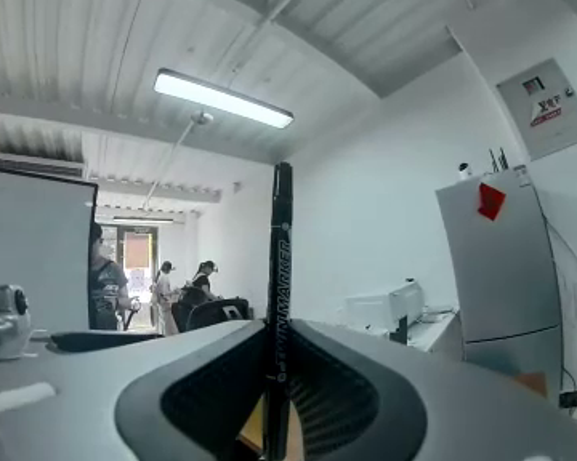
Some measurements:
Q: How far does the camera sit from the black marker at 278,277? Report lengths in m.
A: Around 0.11 m.
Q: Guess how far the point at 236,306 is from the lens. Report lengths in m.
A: Around 1.04 m.
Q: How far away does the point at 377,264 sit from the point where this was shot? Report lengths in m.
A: Around 2.09 m.
